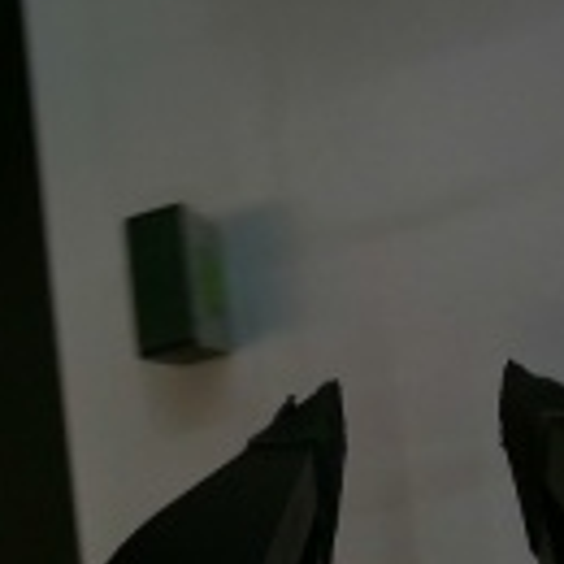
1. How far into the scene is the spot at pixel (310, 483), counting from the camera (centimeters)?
11.2 centimeters
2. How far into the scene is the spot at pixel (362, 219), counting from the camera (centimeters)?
25.3 centimeters
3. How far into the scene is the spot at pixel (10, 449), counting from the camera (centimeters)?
28.3 centimeters
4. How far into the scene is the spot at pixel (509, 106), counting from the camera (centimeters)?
24.1 centimeters
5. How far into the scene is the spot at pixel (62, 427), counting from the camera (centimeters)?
27.8 centimeters
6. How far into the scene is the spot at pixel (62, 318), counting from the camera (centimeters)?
28.3 centimeters
